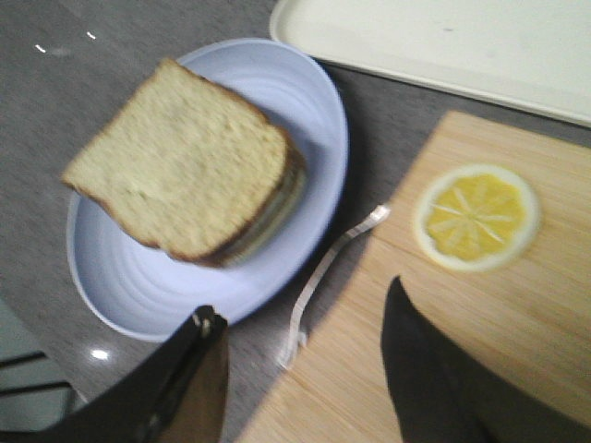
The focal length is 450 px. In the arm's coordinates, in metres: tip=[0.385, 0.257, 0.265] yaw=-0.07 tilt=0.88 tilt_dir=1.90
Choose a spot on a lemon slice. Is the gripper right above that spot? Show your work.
Lemon slice: pixel (476, 219)
Where the gripper would land: (424, 376)
Offset right in the image ≈ 0.040 m
Offset up in the image ≈ 0.071 m
Image right, in the arm's axes = (cos(yaw), sin(yaw)) = (cos(-0.07), sin(-0.07)) = (0.998, -0.070)
Image up, in the arm's axes = (-sin(yaw), cos(yaw)) = (0.070, 0.998)
Move = offset right × image right + offset up × image up = 0.040 × (0.998, -0.070) + 0.071 × (0.070, 0.998) = (0.045, 0.068) m
Goal = tip + move = (0.385, 0.257) + (0.045, 0.068) = (0.430, 0.325) m
Distance to move = √(0.045² + 0.068²) = 0.082 m
Lined up (within 0.02 m)? 0.082 ≥ 0.02, so no
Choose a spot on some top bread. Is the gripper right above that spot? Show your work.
Top bread: pixel (191, 170)
Where the gripper would land: (424, 376)
Offset right in the image ≈ -0.112 m
Offset up in the image ≈ 0.119 m
Image right, in the arm's axes = (cos(yaw), sin(yaw)) = (cos(-0.07), sin(-0.07)) = (0.998, -0.070)
Image up, in the arm's axes = (-sin(yaw), cos(yaw)) = (0.070, 0.998)
Move = offset right × image right + offset up × image up = -0.112 × (0.998, -0.070) + 0.119 × (0.070, 0.998) = (-0.103, 0.127) m
Goal = tip + move = (0.385, 0.257) + (-0.103, 0.127) = (0.282, 0.384) m
Distance to move = √((-0.103)² + 0.127²) = 0.164 m
Lined up (within 0.02 m)? 0.164 ≥ 0.02, so no
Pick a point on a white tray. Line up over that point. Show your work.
White tray: pixel (510, 53)
Where the gripper would land: (424, 376)
Offset right in the image ≈ 0.074 m
Offset up in the image ≈ 0.174 m
Image right, in the arm's axes = (cos(yaw), sin(yaw)) = (cos(-0.07), sin(-0.07)) = (0.998, -0.070)
Image up, in the arm's axes = (-sin(yaw), cos(yaw)) = (0.070, 0.998)
Move = offset right × image right + offset up × image up = 0.074 × (0.998, -0.070) + 0.174 × (0.070, 0.998) = (0.086, 0.168) m
Goal = tip + move = (0.385, 0.257) + (0.086, 0.168) = (0.471, 0.425) m
Distance to move = √(0.086² + 0.168²) = 0.189 m
Lined up already (within 0.02 m)? 0.189 ≥ 0.02, so no
